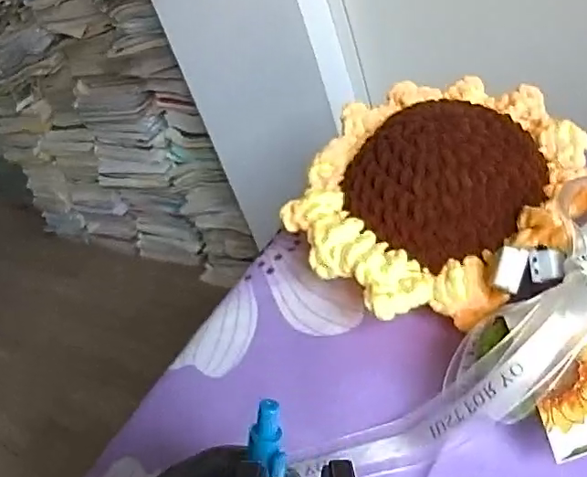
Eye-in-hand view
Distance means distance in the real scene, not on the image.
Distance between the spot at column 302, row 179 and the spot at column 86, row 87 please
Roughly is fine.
Best guess: 58 centimeters.
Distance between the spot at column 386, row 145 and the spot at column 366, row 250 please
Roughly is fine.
Best guess: 7 centimeters.
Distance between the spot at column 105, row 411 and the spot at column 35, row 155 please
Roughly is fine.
Best guess: 75 centimeters.
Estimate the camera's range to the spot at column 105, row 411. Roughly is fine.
That's 106 centimeters.
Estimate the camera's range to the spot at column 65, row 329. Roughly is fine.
Roughly 131 centimeters from the viewpoint.
